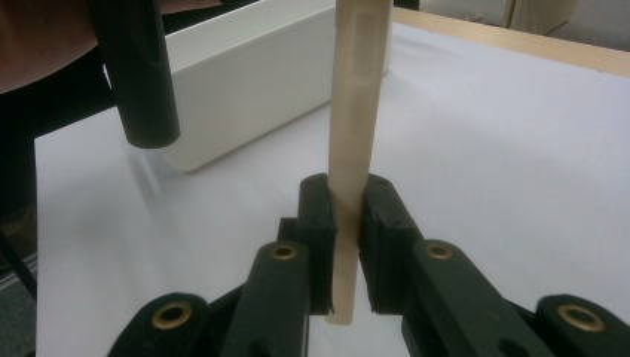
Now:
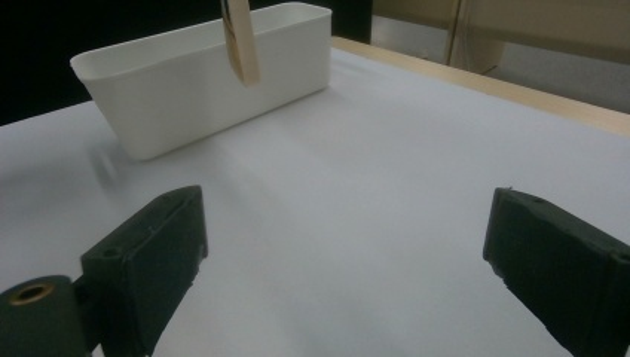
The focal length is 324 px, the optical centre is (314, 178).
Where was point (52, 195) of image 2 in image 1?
[97, 214]
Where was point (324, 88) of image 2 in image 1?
[385, 73]
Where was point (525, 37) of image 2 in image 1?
out of view
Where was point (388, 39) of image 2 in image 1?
[435, 1]
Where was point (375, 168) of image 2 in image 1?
[460, 181]
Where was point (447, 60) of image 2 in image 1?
[509, 19]
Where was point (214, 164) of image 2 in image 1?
[265, 175]
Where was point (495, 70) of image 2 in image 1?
[566, 26]
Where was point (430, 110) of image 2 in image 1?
[523, 98]
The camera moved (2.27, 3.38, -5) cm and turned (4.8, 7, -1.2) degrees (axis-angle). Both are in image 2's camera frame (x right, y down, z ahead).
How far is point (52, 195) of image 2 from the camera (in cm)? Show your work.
In image 1: (97, 214)
Lens distortion: small
Corrected for the turn = (97, 214) rotated by (-4.8, -7, 1.2) degrees = (30, 241)
Disparity in y = 241 − 195 = 46 px
Pixels from centre = 241 − 178 = 63 px
Depth = (focal length × move down − pixels from centre × move ahead) ÷ disparity = (324 × 3.38 − 63 × (-5)) ÷ 46 = (1095.12 − (-315)) ÷ 46 = 1410.12 ÷ 46 = 30.7 cm
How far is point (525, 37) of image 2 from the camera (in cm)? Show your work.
In image 1: out of view, so can't triangulate
Depth by eye ≈ 145.4 cm
